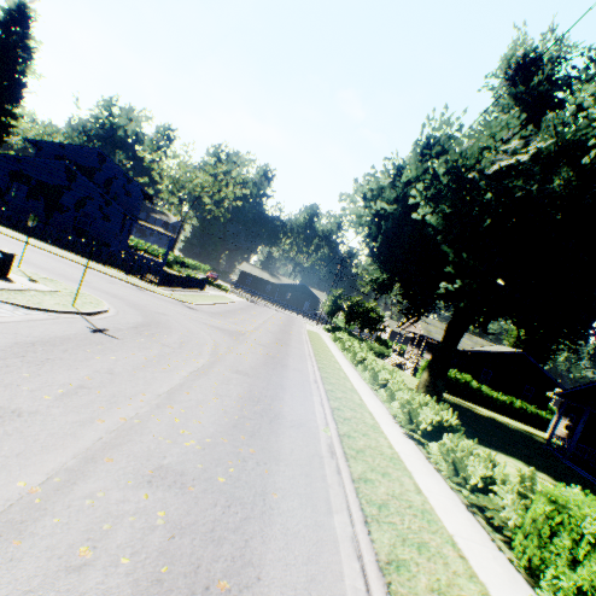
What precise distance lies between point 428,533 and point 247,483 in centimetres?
348

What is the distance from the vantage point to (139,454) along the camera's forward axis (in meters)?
5.99

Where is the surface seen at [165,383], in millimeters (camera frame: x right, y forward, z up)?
(-3322, 9663, -2191)

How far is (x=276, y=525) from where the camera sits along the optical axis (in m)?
5.44

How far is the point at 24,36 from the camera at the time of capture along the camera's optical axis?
5364 centimetres

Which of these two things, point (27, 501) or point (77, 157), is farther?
point (77, 157)

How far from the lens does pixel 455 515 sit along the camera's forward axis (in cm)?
793

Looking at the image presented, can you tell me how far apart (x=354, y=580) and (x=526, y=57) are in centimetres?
2636

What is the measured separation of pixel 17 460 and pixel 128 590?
2.43 metres

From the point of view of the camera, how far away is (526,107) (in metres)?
20.9

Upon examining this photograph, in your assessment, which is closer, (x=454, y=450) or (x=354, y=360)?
(x=454, y=450)

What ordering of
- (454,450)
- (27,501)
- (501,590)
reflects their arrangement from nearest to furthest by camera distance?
(27,501)
(501,590)
(454,450)

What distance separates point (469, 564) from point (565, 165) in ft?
56.7

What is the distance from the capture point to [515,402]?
35.9m

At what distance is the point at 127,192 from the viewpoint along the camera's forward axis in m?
45.1

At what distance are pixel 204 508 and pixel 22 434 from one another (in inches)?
109

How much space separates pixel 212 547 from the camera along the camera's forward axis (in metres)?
4.52

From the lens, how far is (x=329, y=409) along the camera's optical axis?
42.1ft

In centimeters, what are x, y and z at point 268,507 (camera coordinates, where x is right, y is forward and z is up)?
(-46, 583, -332)

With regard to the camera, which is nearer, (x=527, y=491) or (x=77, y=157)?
(x=527, y=491)

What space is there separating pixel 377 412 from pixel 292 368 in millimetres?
4734

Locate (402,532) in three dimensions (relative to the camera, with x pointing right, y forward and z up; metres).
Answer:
(1.83, 6.35, -4.12)

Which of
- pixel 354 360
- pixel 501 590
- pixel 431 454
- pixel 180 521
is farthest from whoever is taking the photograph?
pixel 354 360
